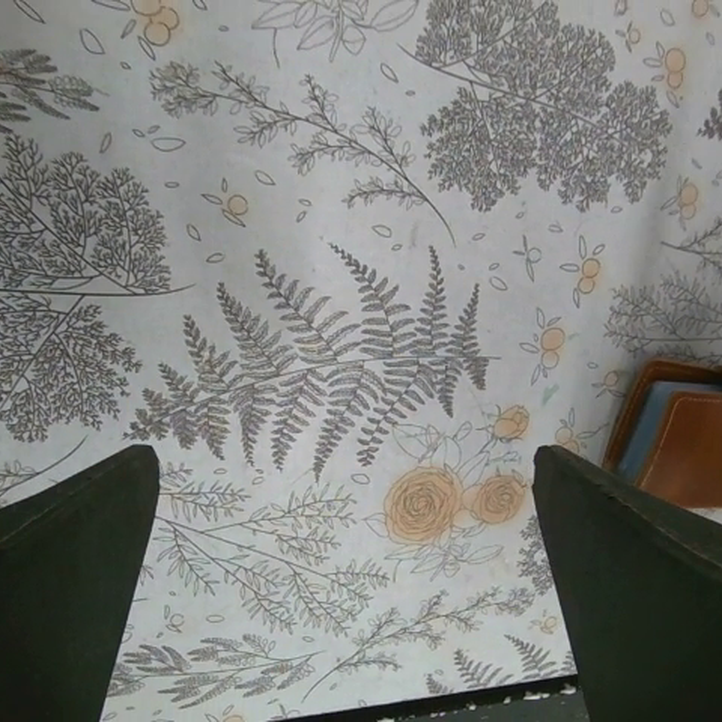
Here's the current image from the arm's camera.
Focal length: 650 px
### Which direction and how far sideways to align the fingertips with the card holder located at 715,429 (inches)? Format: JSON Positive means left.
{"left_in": -6.8}

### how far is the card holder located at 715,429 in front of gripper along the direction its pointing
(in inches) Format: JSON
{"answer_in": 3.7}

